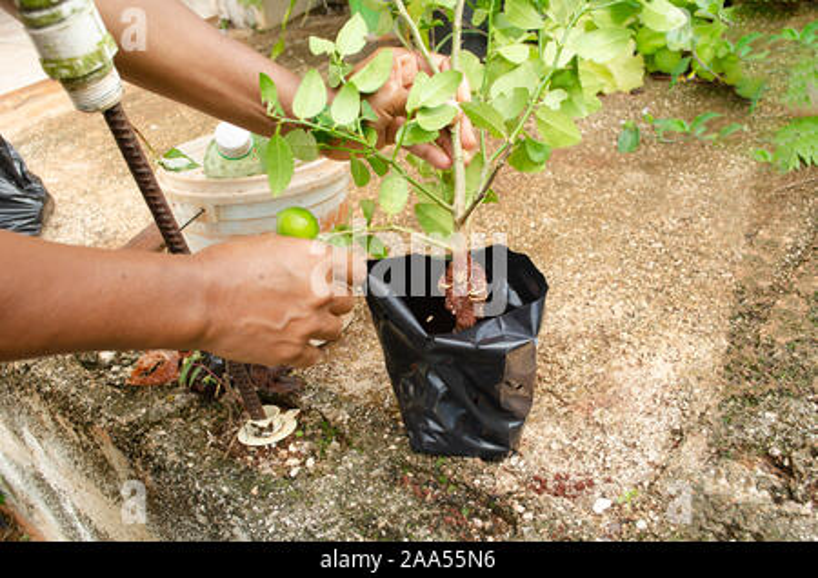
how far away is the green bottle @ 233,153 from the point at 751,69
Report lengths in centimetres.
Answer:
78.4
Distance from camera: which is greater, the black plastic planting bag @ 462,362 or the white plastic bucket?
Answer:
white plastic bucket
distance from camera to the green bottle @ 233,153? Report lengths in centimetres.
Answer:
79.0
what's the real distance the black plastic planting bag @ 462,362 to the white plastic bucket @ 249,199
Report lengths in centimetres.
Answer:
28.0
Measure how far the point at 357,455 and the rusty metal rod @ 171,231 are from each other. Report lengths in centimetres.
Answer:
27.3
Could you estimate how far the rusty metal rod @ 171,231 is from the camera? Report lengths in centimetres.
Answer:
63.9
